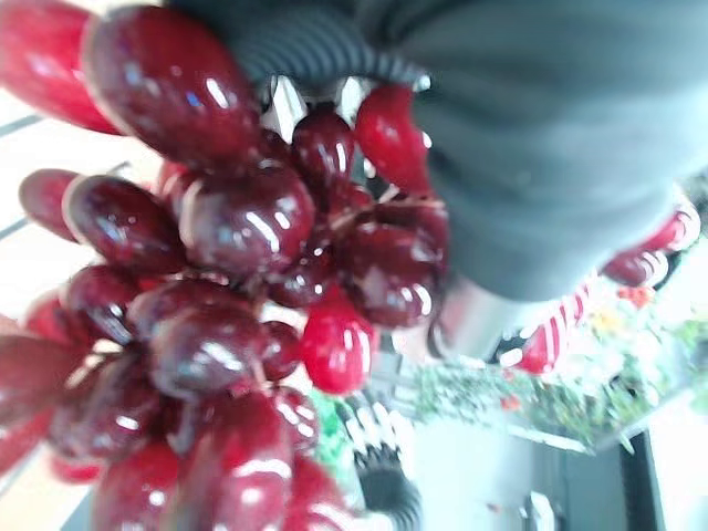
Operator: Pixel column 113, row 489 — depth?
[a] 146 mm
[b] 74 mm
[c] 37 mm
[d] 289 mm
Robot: b
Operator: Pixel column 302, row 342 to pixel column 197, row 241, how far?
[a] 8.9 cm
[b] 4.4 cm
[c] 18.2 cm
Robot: b
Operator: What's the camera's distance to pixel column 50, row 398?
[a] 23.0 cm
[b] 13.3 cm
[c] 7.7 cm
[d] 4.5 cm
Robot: c
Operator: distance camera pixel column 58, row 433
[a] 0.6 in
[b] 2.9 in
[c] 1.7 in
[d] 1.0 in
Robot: b
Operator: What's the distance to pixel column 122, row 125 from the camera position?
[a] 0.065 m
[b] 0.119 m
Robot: a
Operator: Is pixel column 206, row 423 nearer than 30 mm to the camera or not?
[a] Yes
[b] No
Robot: b
